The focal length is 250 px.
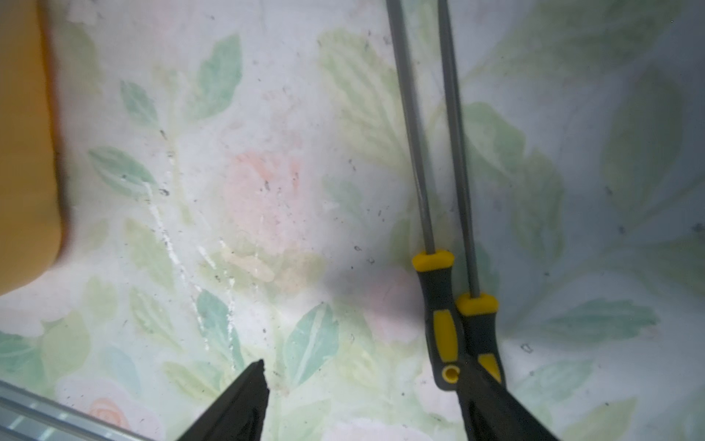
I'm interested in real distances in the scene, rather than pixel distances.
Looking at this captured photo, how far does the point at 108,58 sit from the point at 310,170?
3.88 inches

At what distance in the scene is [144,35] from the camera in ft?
0.341

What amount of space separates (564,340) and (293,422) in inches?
5.90

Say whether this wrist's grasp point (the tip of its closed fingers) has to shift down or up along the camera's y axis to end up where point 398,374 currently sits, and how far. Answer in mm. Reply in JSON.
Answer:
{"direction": "down", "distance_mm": 22}

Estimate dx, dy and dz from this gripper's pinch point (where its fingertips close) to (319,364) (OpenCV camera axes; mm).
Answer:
(-19, 19, 39)

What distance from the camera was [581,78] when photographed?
9.0 cm

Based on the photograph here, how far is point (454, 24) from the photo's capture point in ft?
0.298

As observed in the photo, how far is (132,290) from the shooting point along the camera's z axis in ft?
0.449

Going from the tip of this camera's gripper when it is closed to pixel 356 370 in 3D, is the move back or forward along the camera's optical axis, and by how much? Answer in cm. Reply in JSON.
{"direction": "forward", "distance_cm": 3.7}

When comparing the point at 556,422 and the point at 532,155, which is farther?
the point at 556,422

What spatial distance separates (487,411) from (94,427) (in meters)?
0.249

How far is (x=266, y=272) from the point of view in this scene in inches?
4.89

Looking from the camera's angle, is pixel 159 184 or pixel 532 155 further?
pixel 159 184

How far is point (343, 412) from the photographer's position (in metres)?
0.140

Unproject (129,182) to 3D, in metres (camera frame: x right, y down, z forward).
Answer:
(-0.110, -0.020, 0.121)

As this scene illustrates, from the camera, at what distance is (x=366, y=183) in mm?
108

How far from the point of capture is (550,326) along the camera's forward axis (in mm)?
114

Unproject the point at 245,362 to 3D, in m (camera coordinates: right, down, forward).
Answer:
(-0.061, 0.072, 0.139)

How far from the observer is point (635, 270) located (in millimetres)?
104

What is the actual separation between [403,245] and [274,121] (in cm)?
7.6

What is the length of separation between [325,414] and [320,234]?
0.101 metres

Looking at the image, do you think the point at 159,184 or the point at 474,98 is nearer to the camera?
the point at 474,98

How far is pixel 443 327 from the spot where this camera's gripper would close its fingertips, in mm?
41

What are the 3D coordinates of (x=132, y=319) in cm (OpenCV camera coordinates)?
(-12.7, 5.0, 14.2)

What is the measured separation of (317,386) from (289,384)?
1.6 centimetres
